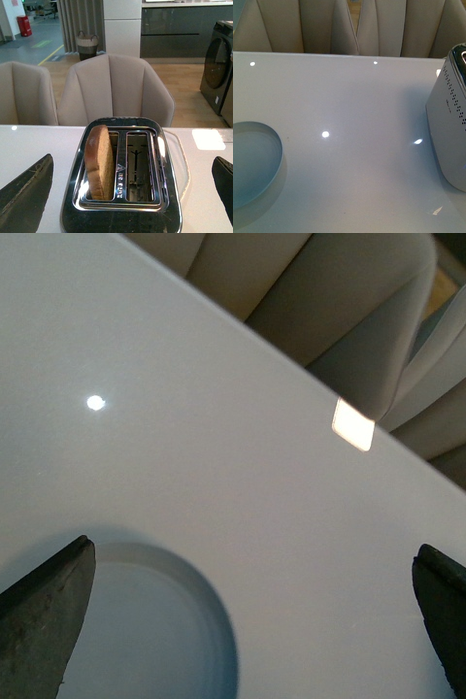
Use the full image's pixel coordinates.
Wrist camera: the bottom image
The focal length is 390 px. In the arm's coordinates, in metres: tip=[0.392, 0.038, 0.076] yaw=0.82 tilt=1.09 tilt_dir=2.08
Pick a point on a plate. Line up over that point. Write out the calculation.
Plate: pixel (149, 631)
Where the gripper would land: (56, 628)
Error right in the picture ≈ 0.071 m
Error up in the picture ≈ 0.001 m
Picture right, in the arm's axes = (cos(yaw), sin(yaw)) = (cos(0.82), sin(0.82)) = (0.682, 0.731)
Picture up, in the arm's axes = (-sin(yaw), cos(yaw)) = (-0.731, 0.682)
Move = error right × picture right + error up × picture up = 0.071 × (0.682, 0.731) + 0.001 × (-0.731, 0.682) = (0.048, 0.053) m
Goal = tip + move = (0.392, 0.038) + (0.048, 0.053) = (0.440, 0.091) m
Length of the move = √(0.048² + 0.053²) = 0.072 m
Lined up before moving (within 0.02 m)? 0.072 ≥ 0.02, so no
